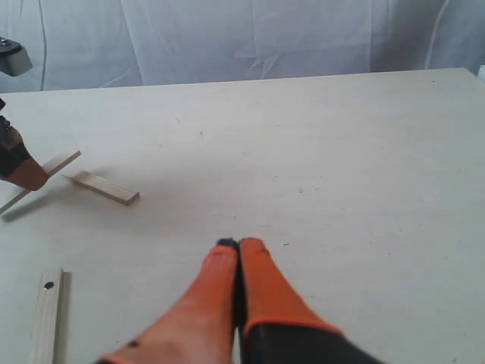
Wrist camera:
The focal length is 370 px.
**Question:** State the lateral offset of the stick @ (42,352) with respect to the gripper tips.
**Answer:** Maybe 14.6 centimeters left.

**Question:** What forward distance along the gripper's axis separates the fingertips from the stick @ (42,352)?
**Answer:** Approx. 11.4 centimeters.

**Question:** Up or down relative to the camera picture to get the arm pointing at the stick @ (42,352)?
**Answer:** Down from the camera's view.

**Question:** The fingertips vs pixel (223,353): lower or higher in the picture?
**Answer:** In the picture, the fingertips appear higher than pixel (223,353).

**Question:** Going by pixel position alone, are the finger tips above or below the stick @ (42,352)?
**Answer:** In the photo, the finger tips are above the stick @ (42,352).

